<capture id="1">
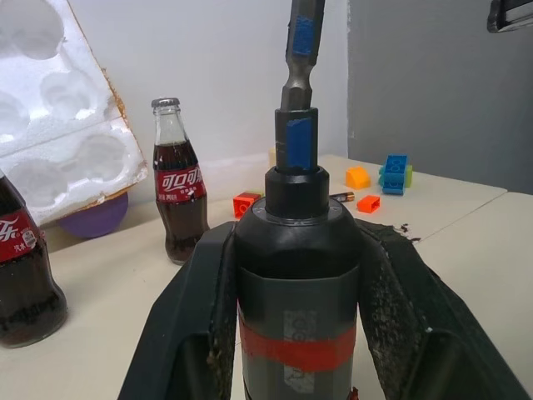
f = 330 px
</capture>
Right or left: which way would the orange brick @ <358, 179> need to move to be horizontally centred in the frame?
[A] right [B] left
[B]
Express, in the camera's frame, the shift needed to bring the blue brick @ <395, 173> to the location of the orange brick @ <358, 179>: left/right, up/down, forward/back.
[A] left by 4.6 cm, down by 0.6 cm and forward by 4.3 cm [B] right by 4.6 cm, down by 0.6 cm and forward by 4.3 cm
[A]
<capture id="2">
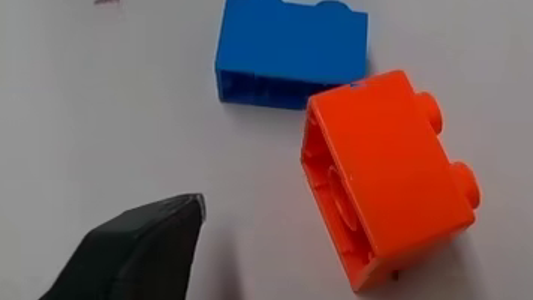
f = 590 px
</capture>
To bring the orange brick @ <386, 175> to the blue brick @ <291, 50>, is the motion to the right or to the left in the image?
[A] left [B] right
[A]
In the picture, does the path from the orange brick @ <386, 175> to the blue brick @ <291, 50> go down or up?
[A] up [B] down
[A]
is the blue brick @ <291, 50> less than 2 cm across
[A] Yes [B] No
[B]
